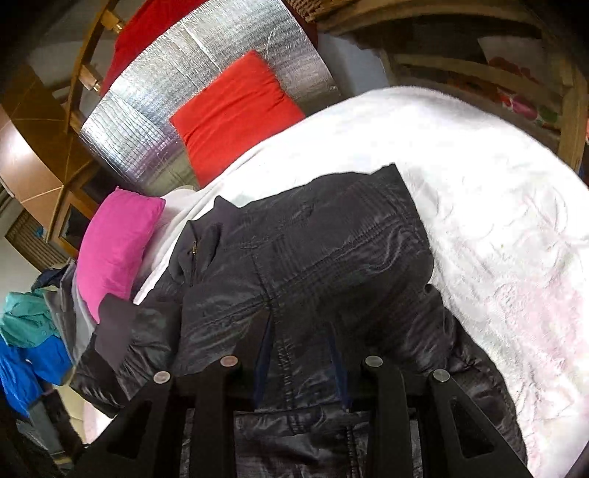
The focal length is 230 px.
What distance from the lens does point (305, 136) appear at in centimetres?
42.6

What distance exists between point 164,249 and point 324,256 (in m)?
0.482

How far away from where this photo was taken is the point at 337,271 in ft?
0.555

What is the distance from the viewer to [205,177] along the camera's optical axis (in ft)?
2.072

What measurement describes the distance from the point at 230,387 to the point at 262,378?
0.049ft

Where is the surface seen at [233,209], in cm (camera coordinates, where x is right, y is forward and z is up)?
(-10.2, 34.0, 7.4)

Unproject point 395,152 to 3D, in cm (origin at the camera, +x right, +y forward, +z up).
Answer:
(12.8, 26.0, 14.1)

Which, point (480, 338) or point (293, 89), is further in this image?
point (293, 89)

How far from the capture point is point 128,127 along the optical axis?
0.626m

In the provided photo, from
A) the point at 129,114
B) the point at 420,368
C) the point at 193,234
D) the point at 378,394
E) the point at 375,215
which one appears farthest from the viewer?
the point at 129,114

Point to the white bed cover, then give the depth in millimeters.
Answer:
(478, 183), 172 millimeters

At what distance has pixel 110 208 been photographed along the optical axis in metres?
0.460

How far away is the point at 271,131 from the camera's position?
570 mm

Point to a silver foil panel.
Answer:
(184,61)

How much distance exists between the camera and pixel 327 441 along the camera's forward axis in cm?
10.8

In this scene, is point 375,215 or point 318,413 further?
point 375,215

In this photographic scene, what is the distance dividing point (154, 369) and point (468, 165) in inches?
16.70

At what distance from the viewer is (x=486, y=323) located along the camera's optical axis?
11.6cm

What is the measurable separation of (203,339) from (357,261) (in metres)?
0.156
